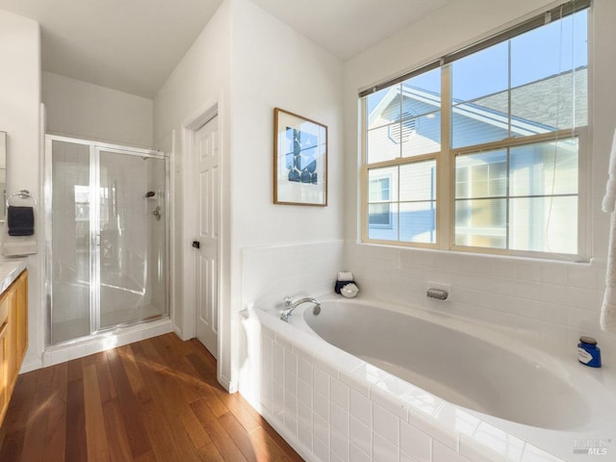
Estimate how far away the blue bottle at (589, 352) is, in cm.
121.7
